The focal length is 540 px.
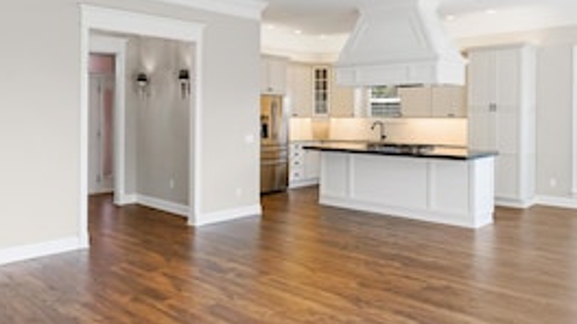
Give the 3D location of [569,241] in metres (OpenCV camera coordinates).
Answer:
(3.11, 0.83, 6.30)

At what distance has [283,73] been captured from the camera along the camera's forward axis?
10.1m

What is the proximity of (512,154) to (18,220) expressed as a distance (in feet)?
22.5

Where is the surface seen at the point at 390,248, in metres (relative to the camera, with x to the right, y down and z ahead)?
(1.06, 0.87, 5.94)

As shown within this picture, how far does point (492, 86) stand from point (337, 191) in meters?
2.98

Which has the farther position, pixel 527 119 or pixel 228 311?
pixel 527 119

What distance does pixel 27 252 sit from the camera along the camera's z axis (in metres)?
5.22

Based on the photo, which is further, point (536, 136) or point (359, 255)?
point (536, 136)

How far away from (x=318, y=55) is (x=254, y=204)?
445cm

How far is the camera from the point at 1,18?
4779mm

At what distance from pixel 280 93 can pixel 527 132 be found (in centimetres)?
417

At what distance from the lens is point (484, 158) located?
7056 millimetres

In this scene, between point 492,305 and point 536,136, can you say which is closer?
point 492,305

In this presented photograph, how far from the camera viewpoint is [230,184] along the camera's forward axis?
724 cm

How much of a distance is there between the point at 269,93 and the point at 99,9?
180 inches

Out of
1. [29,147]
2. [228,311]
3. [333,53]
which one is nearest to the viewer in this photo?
[228,311]

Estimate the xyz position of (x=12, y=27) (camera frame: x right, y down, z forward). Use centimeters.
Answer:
(-260, -128, 486)

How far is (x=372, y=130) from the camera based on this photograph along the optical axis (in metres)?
10.5

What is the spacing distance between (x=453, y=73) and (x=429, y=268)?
3120 mm

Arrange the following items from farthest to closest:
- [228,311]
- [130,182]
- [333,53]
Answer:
[333,53] → [130,182] → [228,311]

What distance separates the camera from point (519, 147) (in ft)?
27.5

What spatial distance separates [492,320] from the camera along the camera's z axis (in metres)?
3.99

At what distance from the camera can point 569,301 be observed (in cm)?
440
